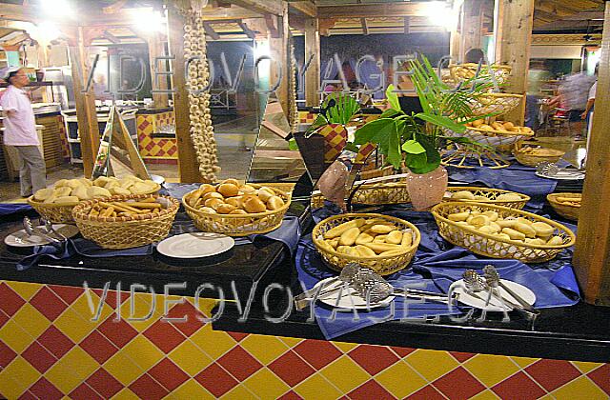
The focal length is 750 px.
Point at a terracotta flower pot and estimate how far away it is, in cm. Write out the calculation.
Pixel: (427, 188)
Edges: (411, 202), (446, 171)
Span in pixels = √((446 - 411)² + (202 - 171)²) = 47 px
Actual span ≈ 18.0 cm
Depth = focal length × actual span / span in pixels = 750 × 18.0 / 47 = 287.2 cm
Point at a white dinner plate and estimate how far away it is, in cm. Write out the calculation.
Pixel: (347, 297)
Edges: (315, 287), (386, 306)
Span in pixels = √((386 - 315)² + (306 - 287)²) = 73 px
Actual span ≈ 23.1 cm
Depth = focal length × actual span / span in pixels = 750 × 23.1 / 73 = 237.3 cm
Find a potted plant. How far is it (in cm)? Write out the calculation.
Pixel: (422, 130)
Edges: (413, 204), (441, 82)
Span in pixels = √((441 - 413)² + (204 - 82)²) = 125 px
Actual span ≈ 48.3 cm
Depth = focal length × actual span / span in pixels = 750 × 48.3 / 125 = 289.8 cm
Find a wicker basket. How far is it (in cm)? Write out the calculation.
Pixel: (492, 240)
Edges: (437, 221), (566, 248)
Span in pixels = √((566 - 437)² + (248 - 221)²) = 132 px
Actual span ≈ 46.4 cm
Depth = focal length × actual span / span in pixels = 750 × 46.4 / 132 = 263.6 cm
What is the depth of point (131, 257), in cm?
255.2
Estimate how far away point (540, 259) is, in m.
2.578
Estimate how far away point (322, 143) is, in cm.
307.0
